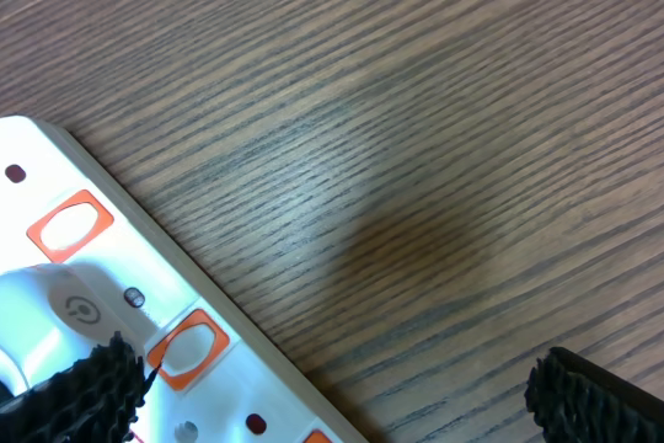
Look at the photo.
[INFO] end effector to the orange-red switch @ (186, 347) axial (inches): 0.9
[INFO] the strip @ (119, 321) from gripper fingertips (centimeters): 6.4
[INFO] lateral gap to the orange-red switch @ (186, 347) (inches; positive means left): +1.9
